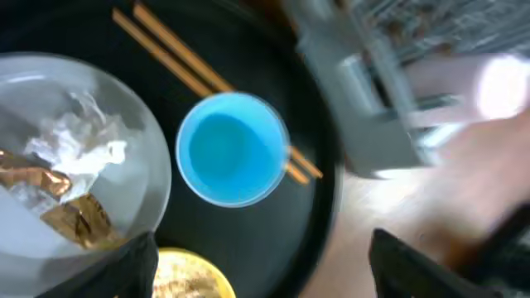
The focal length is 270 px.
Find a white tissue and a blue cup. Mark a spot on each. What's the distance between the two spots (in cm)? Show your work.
White tissue: pixel (79, 144), depth ≈ 24.7 cm
Blue cup: pixel (233, 147), depth ≈ 23.4 cm
Difference in the image plane ≈ 14.4 cm
Depth difference = 24.7 - 23.4 = 1.3 cm
Straight-line distance = √(difference in the image plane² + depth difference²) = √(14.4² + 1.3²) = 14.5 cm
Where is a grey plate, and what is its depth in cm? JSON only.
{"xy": [142, 108], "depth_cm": 25.7}
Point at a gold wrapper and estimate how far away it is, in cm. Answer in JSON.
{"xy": [50, 190], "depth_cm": 23.5}
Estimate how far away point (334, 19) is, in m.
0.234
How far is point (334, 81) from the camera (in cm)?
27.0
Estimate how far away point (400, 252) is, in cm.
7.4
